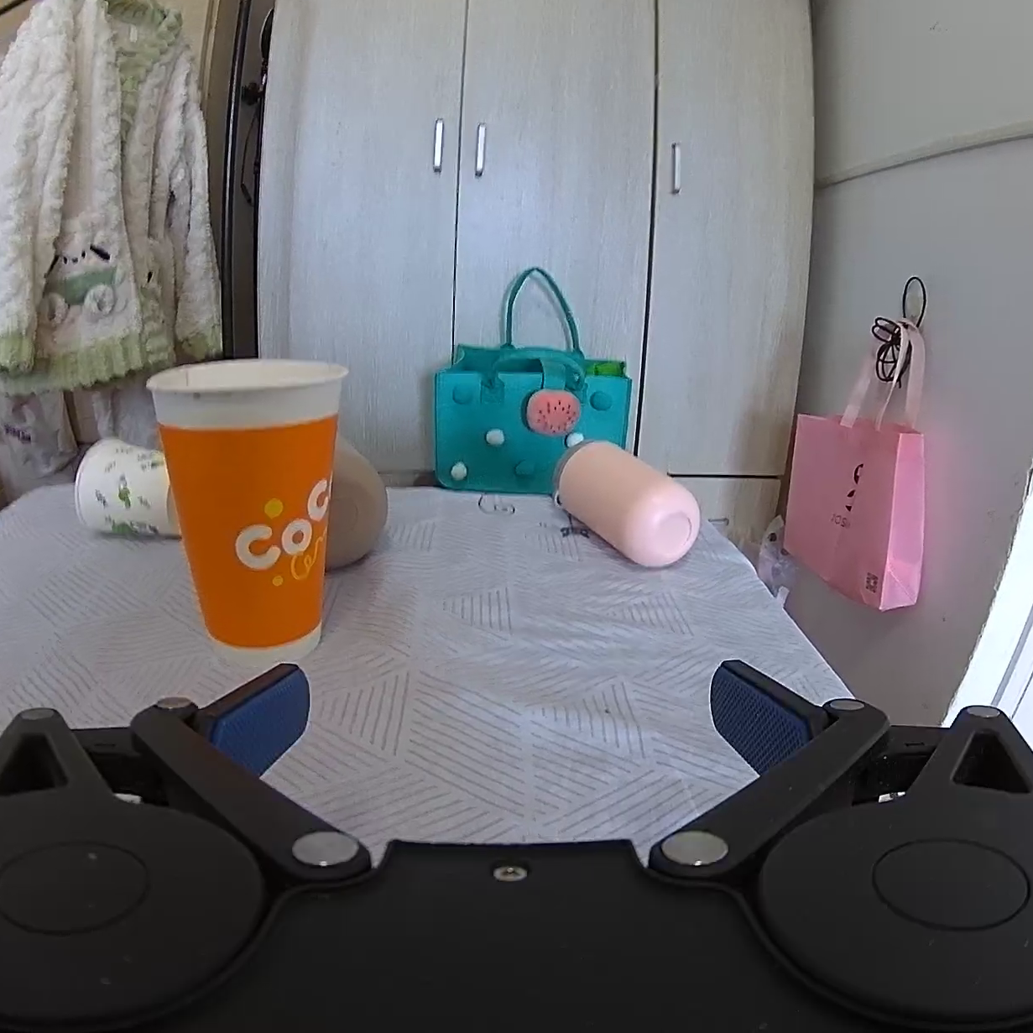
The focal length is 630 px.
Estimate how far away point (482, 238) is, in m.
1.013
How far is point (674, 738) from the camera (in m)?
0.253
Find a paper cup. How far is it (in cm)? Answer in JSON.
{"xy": [246, 429], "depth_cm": 22.9}
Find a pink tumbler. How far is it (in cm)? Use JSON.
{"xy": [642, 512], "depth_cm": 38.8}
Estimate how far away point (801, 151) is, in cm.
99.5
